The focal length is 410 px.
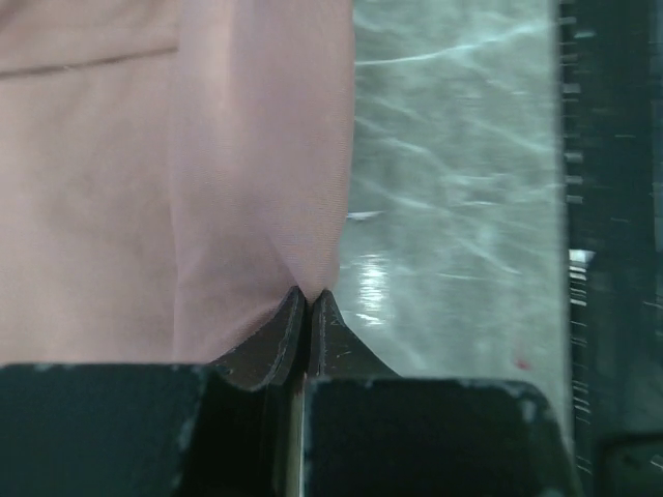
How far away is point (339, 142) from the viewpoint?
150mm

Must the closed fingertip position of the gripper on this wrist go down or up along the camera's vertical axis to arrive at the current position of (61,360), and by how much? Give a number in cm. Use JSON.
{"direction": "down", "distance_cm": 3.6}

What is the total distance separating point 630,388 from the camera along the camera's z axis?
0.245 m

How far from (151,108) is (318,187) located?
0.105 m

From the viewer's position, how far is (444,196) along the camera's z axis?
22.4 centimetres

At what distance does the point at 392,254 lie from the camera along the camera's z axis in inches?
8.71

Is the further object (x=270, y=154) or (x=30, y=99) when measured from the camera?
(x=30, y=99)

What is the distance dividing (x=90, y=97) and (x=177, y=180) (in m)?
0.057

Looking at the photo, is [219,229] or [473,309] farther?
[473,309]

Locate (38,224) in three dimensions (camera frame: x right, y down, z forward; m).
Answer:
(-0.136, -0.013, 0.188)

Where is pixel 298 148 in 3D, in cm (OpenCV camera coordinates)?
(-1.1, -3.7, 14.8)

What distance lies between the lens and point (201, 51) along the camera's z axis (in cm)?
17.7

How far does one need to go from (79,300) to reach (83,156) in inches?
2.73

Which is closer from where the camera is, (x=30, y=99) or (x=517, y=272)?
(x=30, y=99)

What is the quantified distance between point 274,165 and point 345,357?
89 mm

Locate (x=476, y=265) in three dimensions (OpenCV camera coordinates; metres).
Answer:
(0.082, 0.008, 0.229)

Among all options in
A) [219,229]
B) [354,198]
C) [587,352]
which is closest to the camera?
[219,229]

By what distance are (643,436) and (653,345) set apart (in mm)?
57

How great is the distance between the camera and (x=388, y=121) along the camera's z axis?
21.7 cm

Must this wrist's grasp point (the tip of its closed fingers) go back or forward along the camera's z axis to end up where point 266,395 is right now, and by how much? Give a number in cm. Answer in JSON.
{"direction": "back", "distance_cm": 9.4}

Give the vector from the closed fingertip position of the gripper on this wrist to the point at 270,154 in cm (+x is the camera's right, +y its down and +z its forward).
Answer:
(-1.6, -5.4, 0.3)

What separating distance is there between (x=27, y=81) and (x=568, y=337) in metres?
0.312

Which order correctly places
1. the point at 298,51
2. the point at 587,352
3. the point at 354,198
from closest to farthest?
1. the point at 298,51
2. the point at 354,198
3. the point at 587,352

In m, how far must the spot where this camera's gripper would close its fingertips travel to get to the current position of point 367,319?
0.079

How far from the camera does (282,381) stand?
7.1 centimetres

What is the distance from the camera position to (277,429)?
0.062 meters

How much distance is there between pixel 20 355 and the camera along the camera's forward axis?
193 millimetres
